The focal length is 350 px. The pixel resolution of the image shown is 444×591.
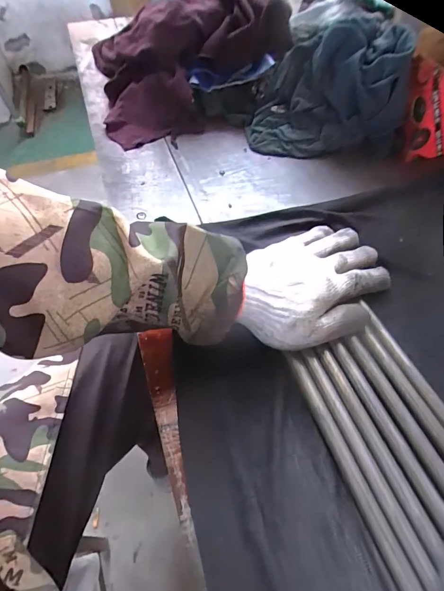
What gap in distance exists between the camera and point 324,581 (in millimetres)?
234

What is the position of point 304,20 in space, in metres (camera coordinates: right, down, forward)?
(0.148, -0.495, 0.630)

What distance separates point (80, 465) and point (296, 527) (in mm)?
231

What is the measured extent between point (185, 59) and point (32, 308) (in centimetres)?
49.1

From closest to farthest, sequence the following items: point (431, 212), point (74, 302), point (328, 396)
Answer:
point (74, 302) < point (328, 396) < point (431, 212)

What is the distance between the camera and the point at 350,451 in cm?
27.9

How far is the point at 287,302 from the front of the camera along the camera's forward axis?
11.83 inches

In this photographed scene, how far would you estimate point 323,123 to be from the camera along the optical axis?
52.7cm

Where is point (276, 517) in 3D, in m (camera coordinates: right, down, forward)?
(0.039, 0.160, 0.252)

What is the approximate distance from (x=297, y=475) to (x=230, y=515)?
0.059m

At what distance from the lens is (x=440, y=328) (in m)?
0.355

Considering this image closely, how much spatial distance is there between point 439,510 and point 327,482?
0.251 feet

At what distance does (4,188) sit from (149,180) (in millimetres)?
286

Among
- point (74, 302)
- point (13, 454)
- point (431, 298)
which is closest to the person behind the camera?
point (74, 302)

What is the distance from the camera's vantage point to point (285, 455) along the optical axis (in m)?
0.280

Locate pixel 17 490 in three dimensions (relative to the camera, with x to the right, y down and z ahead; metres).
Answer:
(-0.191, 0.182, 0.327)

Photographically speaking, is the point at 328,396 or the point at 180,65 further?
the point at 180,65

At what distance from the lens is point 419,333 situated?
1.158 feet

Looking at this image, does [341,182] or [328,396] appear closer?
[328,396]

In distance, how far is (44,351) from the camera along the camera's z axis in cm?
24.3

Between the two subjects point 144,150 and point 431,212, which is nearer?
point 431,212

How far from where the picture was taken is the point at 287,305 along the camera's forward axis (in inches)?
11.81

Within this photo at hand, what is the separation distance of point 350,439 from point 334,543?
7.3 centimetres
